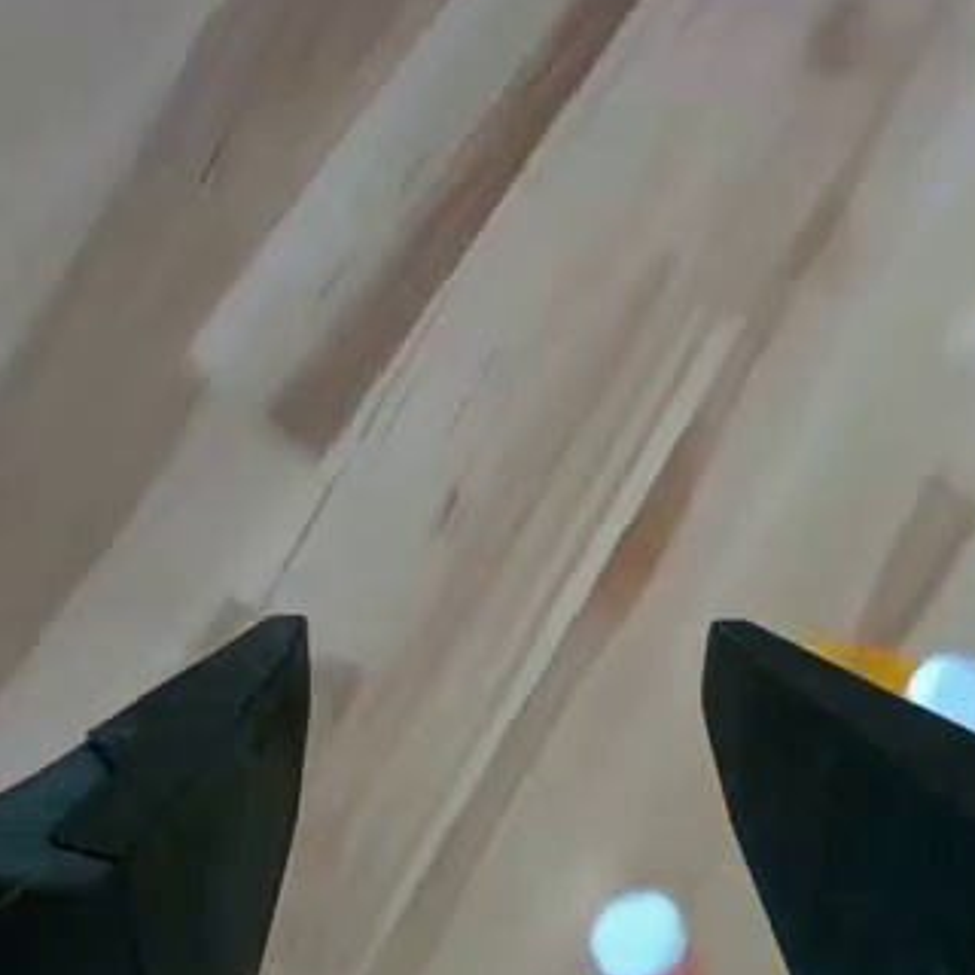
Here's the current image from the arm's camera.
How far does the pink bottle seen at column 644, row 958 sit to either side of the jaws? (in meters) Reply in plain English.
Measured left/right from the fingertips, the pink bottle seen at column 644, row 958 sits 0.053 meters right.

Distance the end effector must still advance to draw even with the pink bottle seen at column 644, row 958? (in meters) Reply in plain English.
The gripper's remaining advance to be level with the pink bottle seen at column 644, row 958 is 0.136 meters.

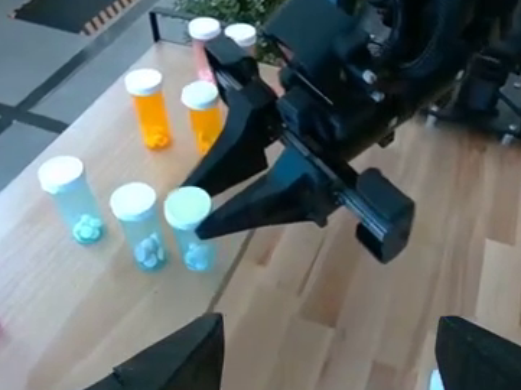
How far does the orange medicine bottle seen at column 142, row 80 sit to either side of the jaws? (in meters) Reply in plain English.
Measured left/right from the fingertips, the orange medicine bottle seen at column 142, row 80 sits 0.129 meters left.

Distance the end effector must still advance to draw even with the orange medicine bottle seen at column 142, row 80? (in meters) Reply in plain English.
The gripper's remaining advance to be level with the orange medicine bottle seen at column 142, row 80 is 0.280 meters.

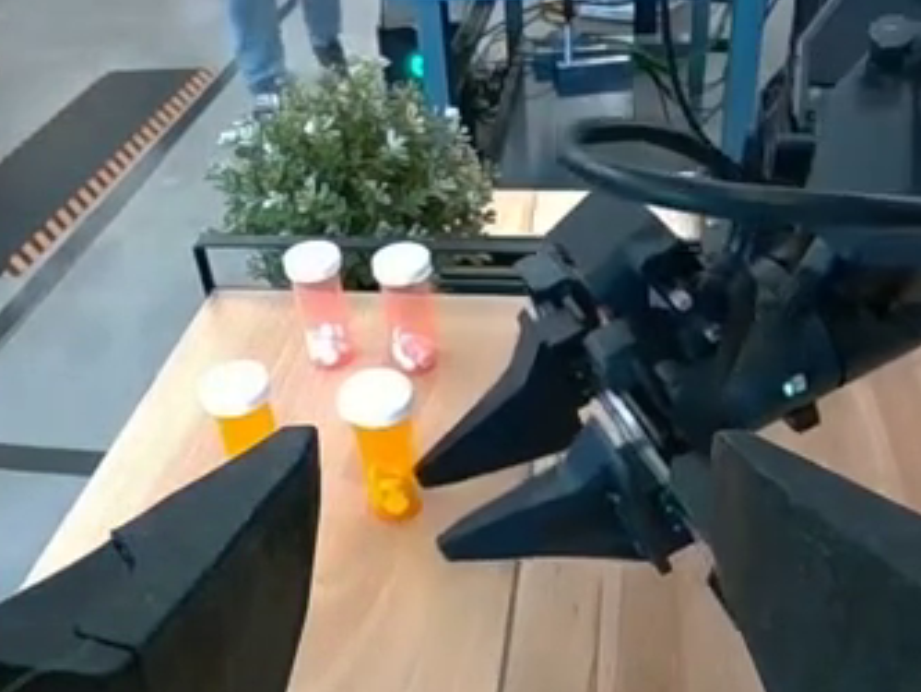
How far does the pink medicine bottle seen at column 313, row 256 sit to either side of the jaws? (in meters) Reply in plain English.
Measured left/right from the fingertips, the pink medicine bottle seen at column 313, row 256 sits 0.076 meters left.

Distance the end effector must still advance to draw even with the white cap seen at column 374, row 402? (in meters) Reply in plain English.
The gripper's remaining advance to be level with the white cap seen at column 374, row 402 is 0.205 meters.

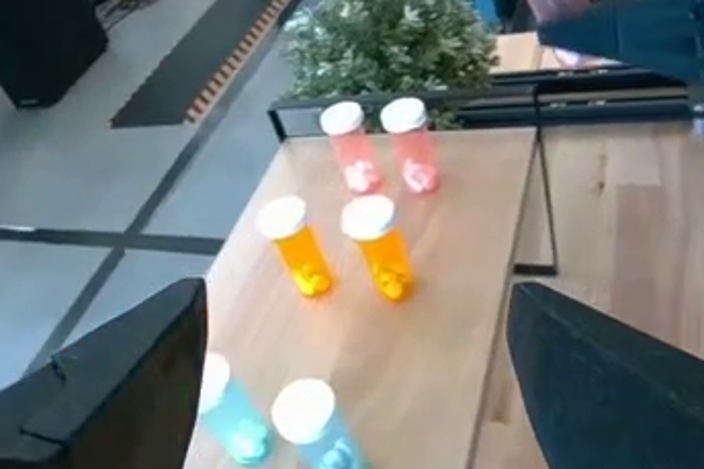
How far does the small pink bottle seen at column 404, row 119 sit to either side of the jaws? (in meters) Reply in plain English.
Measured left/right from the fingertips, the small pink bottle seen at column 404, row 119 sits 0.046 meters right.

Distance the end effector must still advance to draw even with the small pink bottle seen at column 404, row 119? (in meters) Reply in plain English.
The gripper's remaining advance to be level with the small pink bottle seen at column 404, row 119 is 0.303 meters.

